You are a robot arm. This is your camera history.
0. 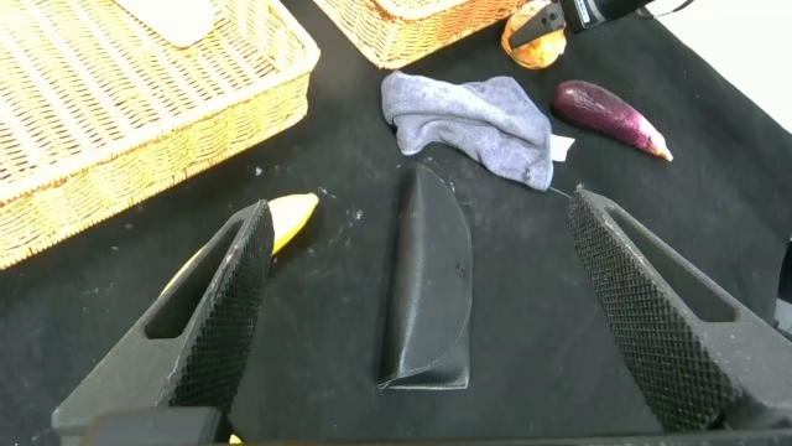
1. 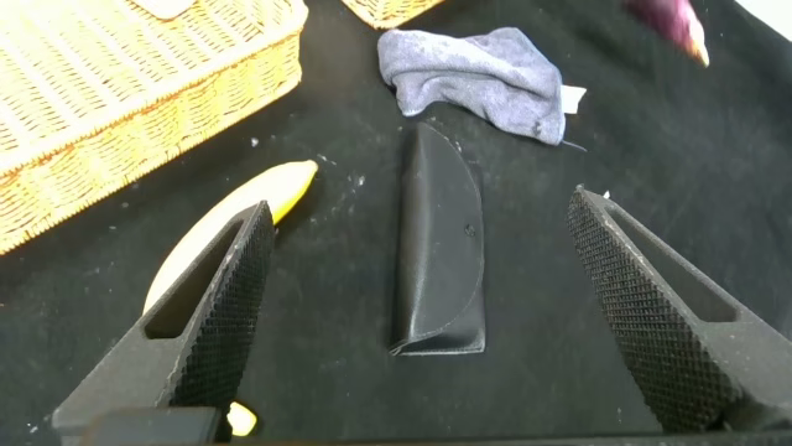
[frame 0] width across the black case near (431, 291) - 62 mm
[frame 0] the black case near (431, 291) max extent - 167 mm
